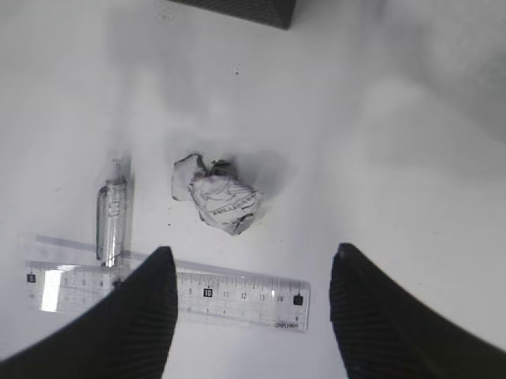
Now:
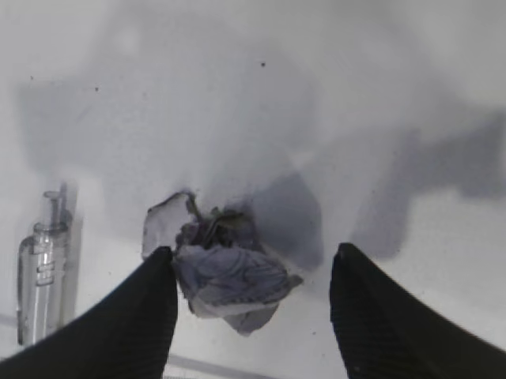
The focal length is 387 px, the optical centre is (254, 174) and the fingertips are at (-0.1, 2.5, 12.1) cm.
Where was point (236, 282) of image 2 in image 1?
[224, 195]
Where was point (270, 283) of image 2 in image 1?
[244, 195]
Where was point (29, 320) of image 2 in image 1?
[104, 240]
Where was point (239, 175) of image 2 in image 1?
[227, 141]
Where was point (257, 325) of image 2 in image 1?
[241, 230]
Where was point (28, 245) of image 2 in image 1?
[103, 191]
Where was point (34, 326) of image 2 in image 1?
[107, 243]
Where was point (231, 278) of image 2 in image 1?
[221, 192]
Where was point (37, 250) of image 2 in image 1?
[109, 194]
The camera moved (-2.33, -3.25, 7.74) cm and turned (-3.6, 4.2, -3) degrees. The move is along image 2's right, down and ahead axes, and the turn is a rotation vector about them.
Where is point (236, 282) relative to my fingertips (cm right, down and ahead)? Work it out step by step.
In image 1: (224, 195)
Lens distortion: small
With the camera's turn undone = (224, 195) rotated by (3.6, -4.2, 3) degrees = (195, 168)
Shift in y = 168 - 282 = -114 px
Pixels from centre = 168 - 174 = -6 px
Depth = (focal length · move down - pixels from centre · move ahead) / shift = (387 · (-3.25) - (-6) · 7.74) / (-114) = (-1257.75 - (-46.44)) / (-114) = -1211.31 / (-114) = 10.6 cm
Right of the camera = (x - centre x) · depth / focal length = (236 - 254) · 10.6 / 387 = -0.5 cm
Down from the camera = (y - centre y) · depth / focal length = (282 - 174) · 10.6 / 387 = 3.0 cm
From the fingertips = (right, down, depth) - fingertips = (-0.5, 3.0, 10.6) - (-0.1, 2.5, 12.1) = (-0.4, 0.5, -1.5) cm
If I closed now, would that point be between the fingertips? yes
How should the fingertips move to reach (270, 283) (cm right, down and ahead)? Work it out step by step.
In image 1: (244, 195)
Lens distortion: small
With the camera's turn undone = (244, 195) rotated by (3.6, -4.2, 3) degrees = (215, 169)
Shift in y = 169 - 283 = -114 px
Pixels from centre = 169 - 174 = -5 px
Depth = (focal length · move down - pixels from centre · move ahead) / shift = (387 · (-3.25) - (-5) · 7.74) / (-114) = (-1257.75 - (-38.7)) / (-114) = -1219.05 / (-114) = 10.7 cm
Right of the camera = (x - centre x) · depth / focal length = (270 - 254) · 10.7 / 387 = 0.4 cm
Down from the camera = (y - centre y) · depth / focal length = (283 - 174) · 10.7 / 387 = 3.0 cm
From the fingertips = (right, down, depth) - fingertips = (0.4, 3.0, 10.7) - (-0.1, 2.5, 12.1) = (0.5, 0.5, -1.4) cm
If I closed now, would that point be between the fingertips? yes
